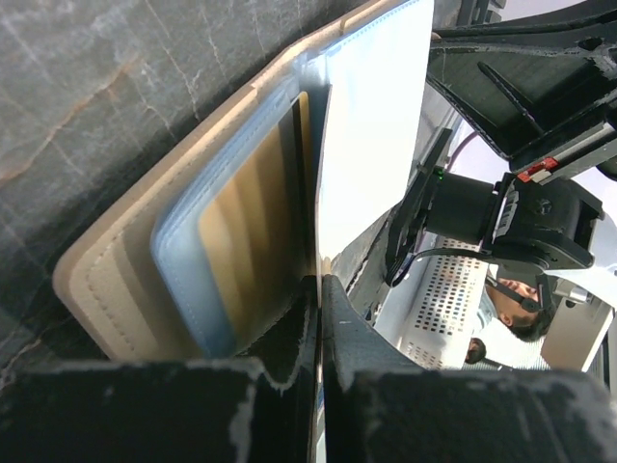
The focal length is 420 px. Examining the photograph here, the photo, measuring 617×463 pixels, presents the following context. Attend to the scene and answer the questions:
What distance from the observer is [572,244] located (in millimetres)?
338

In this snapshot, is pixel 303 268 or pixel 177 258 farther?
pixel 303 268

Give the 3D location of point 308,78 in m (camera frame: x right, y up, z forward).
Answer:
(0.000, 0.041, 0.111)

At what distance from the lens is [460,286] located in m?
0.747

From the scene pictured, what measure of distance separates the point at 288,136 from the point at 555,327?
1170 mm

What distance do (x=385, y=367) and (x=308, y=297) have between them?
0.047m

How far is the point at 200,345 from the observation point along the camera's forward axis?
0.094 metres

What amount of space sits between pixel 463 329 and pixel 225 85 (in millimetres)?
680

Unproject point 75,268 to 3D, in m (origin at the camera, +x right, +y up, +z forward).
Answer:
(-0.035, -0.006, 0.065)

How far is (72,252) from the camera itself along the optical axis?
0.217 feet

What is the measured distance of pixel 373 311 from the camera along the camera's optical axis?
0.345 metres

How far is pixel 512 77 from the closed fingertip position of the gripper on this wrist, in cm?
14.5

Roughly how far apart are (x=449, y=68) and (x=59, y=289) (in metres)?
0.202

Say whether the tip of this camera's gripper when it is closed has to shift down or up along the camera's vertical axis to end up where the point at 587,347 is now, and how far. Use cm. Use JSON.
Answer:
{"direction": "down", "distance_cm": 24.8}

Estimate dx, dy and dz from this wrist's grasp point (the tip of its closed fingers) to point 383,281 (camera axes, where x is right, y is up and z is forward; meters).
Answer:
(0.060, -0.024, 0.207)

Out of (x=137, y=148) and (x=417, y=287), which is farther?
(x=417, y=287)

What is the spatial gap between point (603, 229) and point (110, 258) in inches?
16.16

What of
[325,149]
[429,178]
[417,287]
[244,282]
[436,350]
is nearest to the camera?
[244,282]

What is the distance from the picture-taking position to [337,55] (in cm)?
11.9

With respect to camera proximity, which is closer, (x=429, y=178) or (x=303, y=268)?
(x=303, y=268)

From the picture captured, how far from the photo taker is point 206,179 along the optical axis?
0.262ft

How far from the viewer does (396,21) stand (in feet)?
0.458

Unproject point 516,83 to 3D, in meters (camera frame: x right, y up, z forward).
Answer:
(0.104, 0.074, 0.203)

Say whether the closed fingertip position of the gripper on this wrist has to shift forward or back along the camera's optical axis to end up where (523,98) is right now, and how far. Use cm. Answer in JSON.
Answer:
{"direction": "forward", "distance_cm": 5.8}

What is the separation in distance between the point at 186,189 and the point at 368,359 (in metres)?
0.046

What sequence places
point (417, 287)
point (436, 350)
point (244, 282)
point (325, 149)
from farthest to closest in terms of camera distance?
point (417, 287)
point (436, 350)
point (325, 149)
point (244, 282)

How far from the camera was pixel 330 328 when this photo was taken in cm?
9.5
